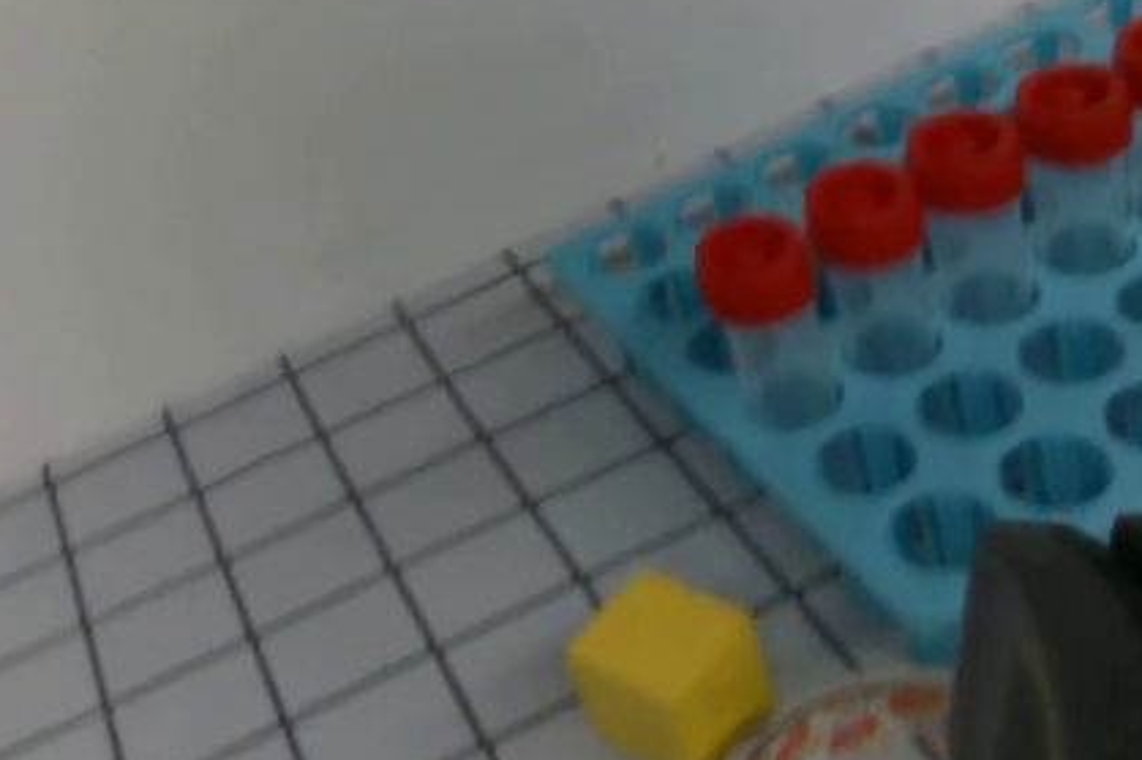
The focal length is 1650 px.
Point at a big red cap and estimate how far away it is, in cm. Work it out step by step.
Pixel: (753, 262)
Edge pixels: (700, 289), (809, 253)
Apparent span = √((809 − 700)² + (289 − 253)²) = 115 px
Physical span ≈ 3.1 cm
Distance = focal length × physical span ÷ apparent span = 1650 × 3.1 ÷ 115 = 44.5 cm
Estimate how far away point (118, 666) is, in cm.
55.4
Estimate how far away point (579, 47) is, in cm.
64.8
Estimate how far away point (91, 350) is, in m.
0.642
